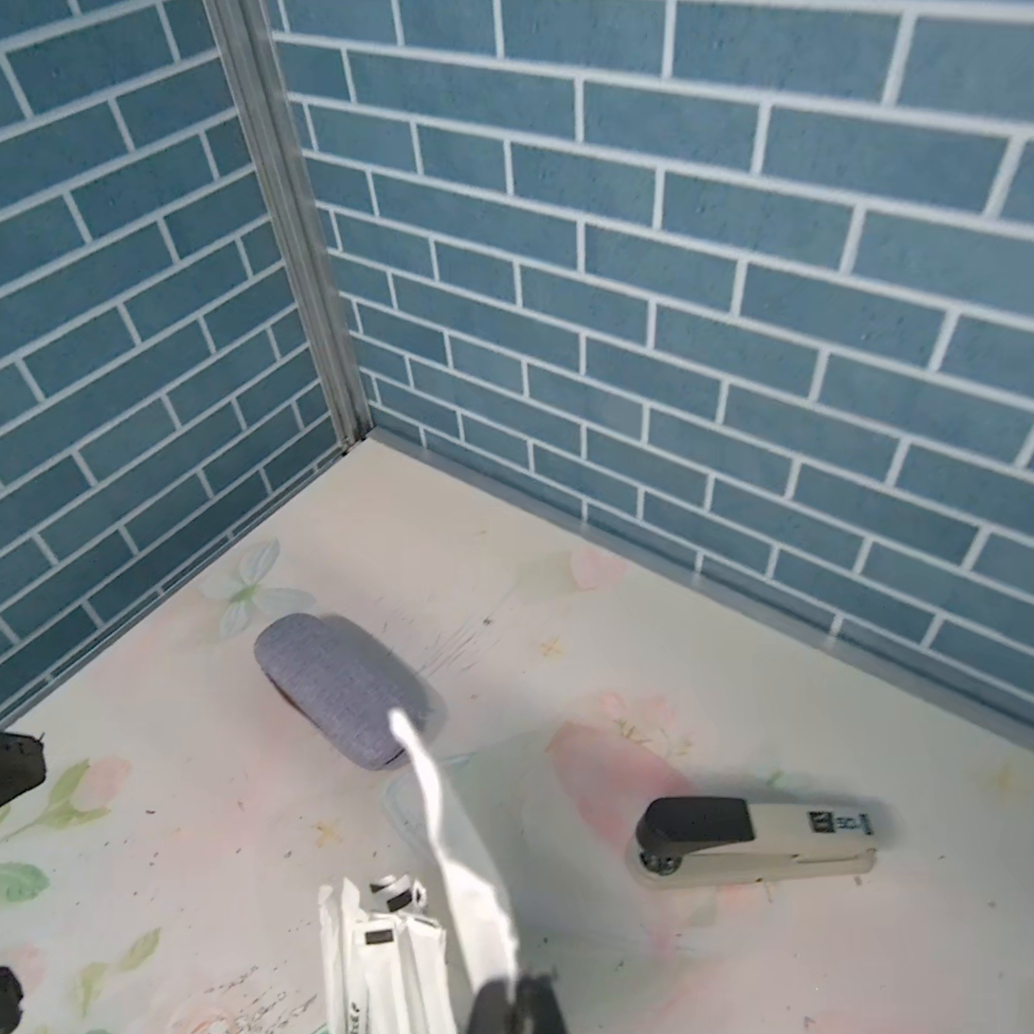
Prompt: If a curtain were drawn across the photo starting from the left edge, would the stapler be hidden before the centre is?
Response: no

Prompt: Facing the camera, which way do I nudge the grey pouch so it gets nearer the stapler, my right or left?
Response: left

Prompt: Sweeping your gaze down the frame from its upper edge, which would you notice first, the grey pouch or the stapler?
Response: the grey pouch

